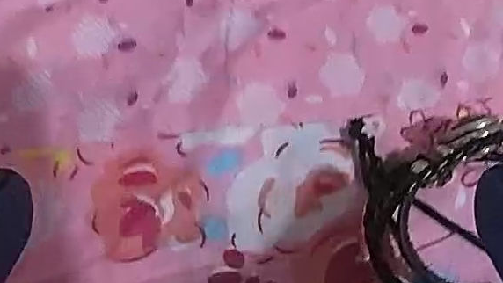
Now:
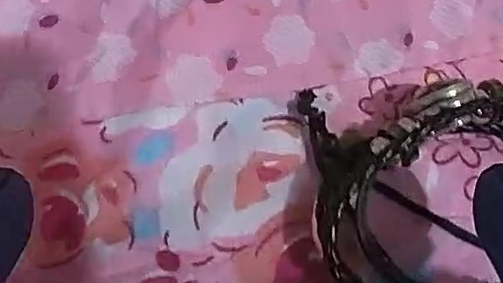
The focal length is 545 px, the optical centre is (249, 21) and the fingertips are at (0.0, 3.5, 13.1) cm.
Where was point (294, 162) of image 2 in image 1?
[345, 179]
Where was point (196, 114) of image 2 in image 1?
[262, 134]
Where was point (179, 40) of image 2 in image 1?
[247, 70]
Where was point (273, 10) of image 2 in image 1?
[329, 48]
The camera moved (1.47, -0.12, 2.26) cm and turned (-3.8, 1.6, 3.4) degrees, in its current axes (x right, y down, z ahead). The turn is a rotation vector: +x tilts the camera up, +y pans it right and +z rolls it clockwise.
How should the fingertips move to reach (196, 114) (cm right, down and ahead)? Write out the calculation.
Match in image 1: (262, 134)
Lens distortion: small
Without the rotation = (262, 134) rotated by (3.8, -1.6, -3.4) degrees = (252, 96)
Shift in x = 252 − 196 = 56 px
Pixels from centre = 252 − 249 = 3 px
Depth = (focal length × move right − pixels from centre × move ahead) ÷ shift = (545 × 1.47 − 3 × 2.26) ÷ 56 = (801.15 − 6.78) ÷ 56 = 794.37 ÷ 56 = 14.2 cm
Right of the camera = (x − centre x) × depth ÷ focal length = (196 − 249) × 14.2 ÷ 545 = -1.4 cm
Down from the camera = (y − centre y) × depth ÷ focal length = (114 − 21) × 14.2 ÷ 545 = 2.4 cm
From the fingertips = (right, down, depth) − fingertips = (-1.4, 2.4, 14.2) − (0.0, 3.5, 13.1) = (-1.4, -1.1, 1.1) cm
Between the fingers? maybe
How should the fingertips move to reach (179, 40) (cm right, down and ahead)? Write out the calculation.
Match in image 1: (247, 70)
Lens distortion: small
Without the rotation = (247, 70) rotated by (3.8, -1.6, -3.4) degrees = (234, 34)
Shift in x = 234 − 179 = 55 px
Pixels from centre = 234 − 249 = -15 px
Depth = (focal length × move right − pixels from centre × move ahead) ÷ shift = (545 × 1.47 − (-15) × 2.26) ÷ 55 = (801.15 − (-33.9)) ÷ 55 = 835.05 ÷ 55 = 15.2 cm
Right of the camera = (x − centre x) × depth ÷ focal length = (179 − 249) × 15.2 ÷ 545 = -2.0 cm
Down from the camera = (y − centre y) × depth ÷ focal length = (40 − 21) × 15.2 ÷ 545 = 0.5 cm
From the fingertips = (right, down, depth) − fingertips = (-2.0, 0.5, 15.2) − (0.0, 3.5, 13.1) = (-2.0, -3.0, 2.1) cm
Between the fingers? no
